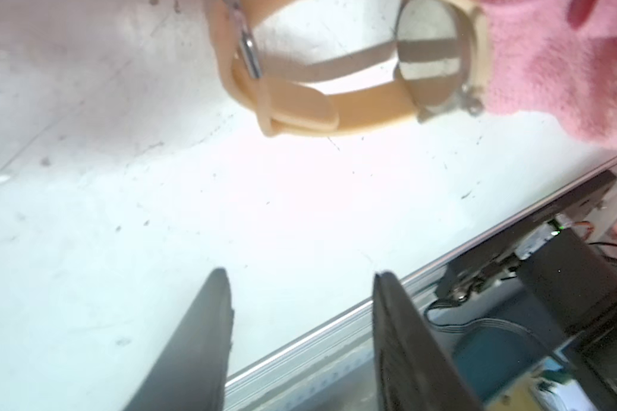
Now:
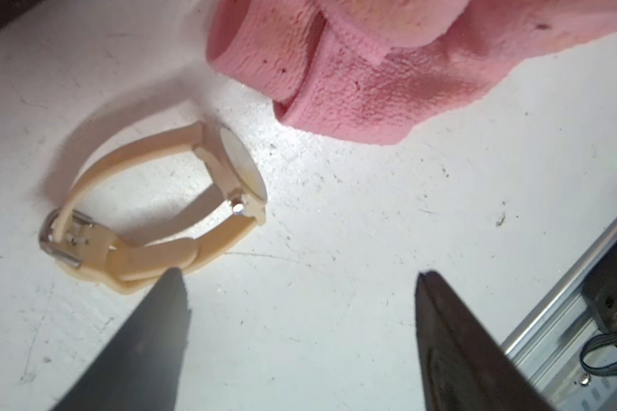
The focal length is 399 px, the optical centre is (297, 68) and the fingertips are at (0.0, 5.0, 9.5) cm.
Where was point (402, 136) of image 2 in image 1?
[517, 110]
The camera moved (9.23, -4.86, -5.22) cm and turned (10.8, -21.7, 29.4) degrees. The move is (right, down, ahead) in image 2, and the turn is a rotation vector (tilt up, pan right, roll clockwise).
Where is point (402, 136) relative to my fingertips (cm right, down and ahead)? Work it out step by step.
Match in image 1: (517, 110)
Lens distortion: small
With the camera's turn undone = (517, 110) rotated by (-10.8, 21.7, -29.4) degrees = (791, 7)
Disparity in x = 791 − 402 = 389 px
Pixels from centre = 791 − 297 = 494 px
Depth = (focal length × move right − pixels from centre × move ahead) ÷ disparity = (399 × 9.23 − 494 × (-5.22)) ÷ 389 = (3682.77 − (-2578.68)) ÷ 389 = 6261.45 ÷ 389 = 16.1 cm
Right of the camera ≈ 4.2 cm
Down from the camera ≈ 2.5 cm
From the fingertips = (right, down, depth) − fingertips = (4.2, 2.5, 16.1) − (0.0, 5.0, 9.5) = (4.2, -2.5, 6.6) cm
Between the fingers? no
